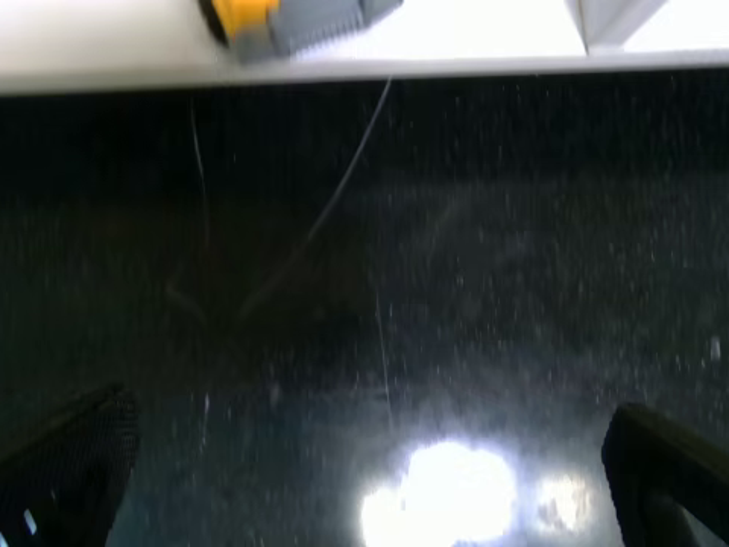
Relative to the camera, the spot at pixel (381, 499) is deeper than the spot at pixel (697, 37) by 6 cm.
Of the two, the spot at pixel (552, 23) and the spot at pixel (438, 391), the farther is the spot at pixel (438, 391).
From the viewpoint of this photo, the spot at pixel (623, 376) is 25 cm away.
